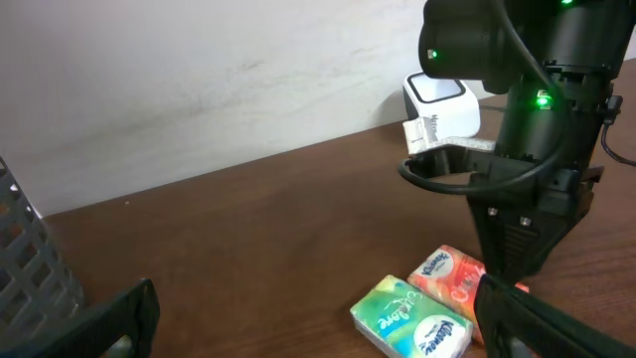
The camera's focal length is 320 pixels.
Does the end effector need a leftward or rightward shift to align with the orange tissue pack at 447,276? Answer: right
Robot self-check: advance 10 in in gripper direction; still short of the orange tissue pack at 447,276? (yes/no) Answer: no
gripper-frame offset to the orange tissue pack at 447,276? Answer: right 4.2 in / down 4.5 in / forward 5.2 in
